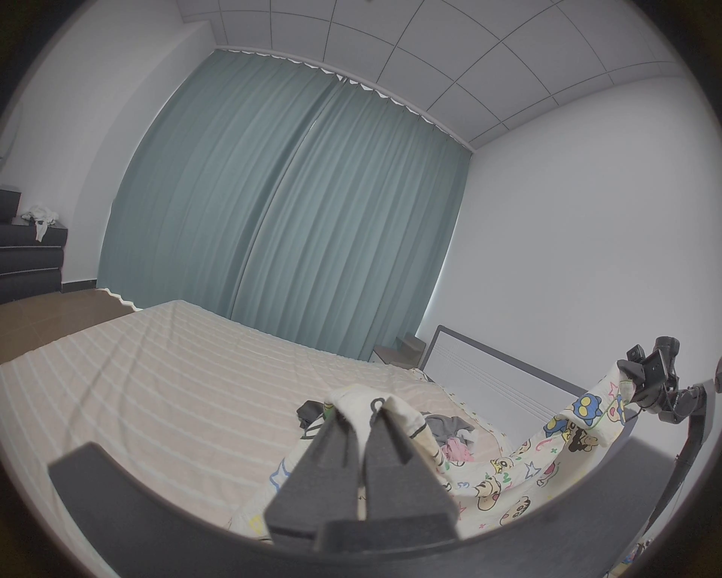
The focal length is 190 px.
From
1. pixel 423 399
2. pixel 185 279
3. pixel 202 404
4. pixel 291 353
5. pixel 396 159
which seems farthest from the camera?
pixel 396 159

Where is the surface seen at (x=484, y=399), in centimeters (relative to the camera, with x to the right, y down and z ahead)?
(74.5, 66.3, 94.6)

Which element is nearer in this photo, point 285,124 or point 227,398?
point 227,398

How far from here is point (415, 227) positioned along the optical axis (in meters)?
1.764

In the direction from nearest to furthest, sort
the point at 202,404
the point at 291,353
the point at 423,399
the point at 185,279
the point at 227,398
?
the point at 202,404, the point at 227,398, the point at 423,399, the point at 291,353, the point at 185,279

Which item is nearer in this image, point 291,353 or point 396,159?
point 291,353

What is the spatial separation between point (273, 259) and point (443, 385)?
1.620 m

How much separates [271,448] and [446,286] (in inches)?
68.55

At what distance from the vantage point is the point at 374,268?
1.700m

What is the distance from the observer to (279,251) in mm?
1466

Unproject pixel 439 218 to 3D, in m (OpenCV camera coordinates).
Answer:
(0.798, -0.709, 1.818)

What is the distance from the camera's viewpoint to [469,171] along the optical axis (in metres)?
1.861

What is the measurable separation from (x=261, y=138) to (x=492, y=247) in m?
2.107

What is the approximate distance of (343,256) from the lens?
1.601 metres

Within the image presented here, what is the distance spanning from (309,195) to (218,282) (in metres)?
1.019

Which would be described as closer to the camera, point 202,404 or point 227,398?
point 202,404

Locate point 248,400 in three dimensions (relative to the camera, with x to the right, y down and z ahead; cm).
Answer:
(-41.0, 40.7, 59.4)

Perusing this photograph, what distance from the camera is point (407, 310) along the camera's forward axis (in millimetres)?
1858

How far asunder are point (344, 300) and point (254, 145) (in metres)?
1.550

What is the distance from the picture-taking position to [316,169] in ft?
4.800

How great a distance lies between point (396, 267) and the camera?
1.766 m

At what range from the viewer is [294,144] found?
4.508ft

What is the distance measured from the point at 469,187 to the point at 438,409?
2.105 m
